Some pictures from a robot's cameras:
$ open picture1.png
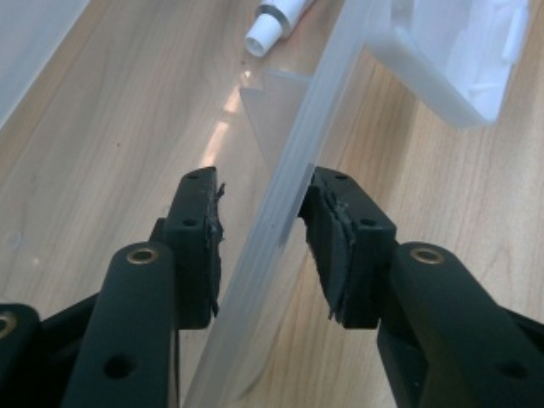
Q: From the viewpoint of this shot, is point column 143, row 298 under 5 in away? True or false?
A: True
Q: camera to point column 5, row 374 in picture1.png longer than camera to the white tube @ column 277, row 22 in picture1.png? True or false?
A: False
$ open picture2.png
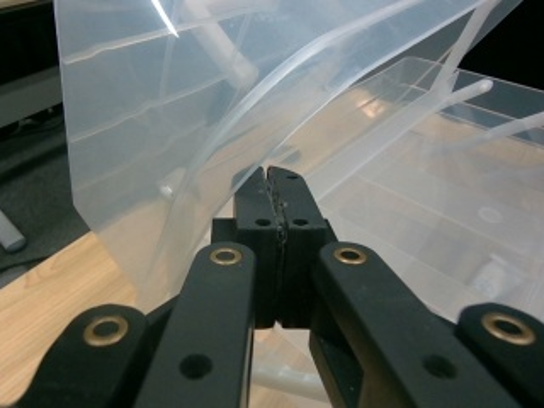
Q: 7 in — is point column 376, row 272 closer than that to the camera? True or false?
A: True
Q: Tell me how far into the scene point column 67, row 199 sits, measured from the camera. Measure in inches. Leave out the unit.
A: 55.2
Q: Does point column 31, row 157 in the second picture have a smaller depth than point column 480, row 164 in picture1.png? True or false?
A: False
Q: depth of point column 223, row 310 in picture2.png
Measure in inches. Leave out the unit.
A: 2.4
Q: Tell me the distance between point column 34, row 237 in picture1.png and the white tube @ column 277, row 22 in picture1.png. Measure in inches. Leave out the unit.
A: 6.7
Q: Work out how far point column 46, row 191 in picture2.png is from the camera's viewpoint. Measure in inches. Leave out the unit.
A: 56.5
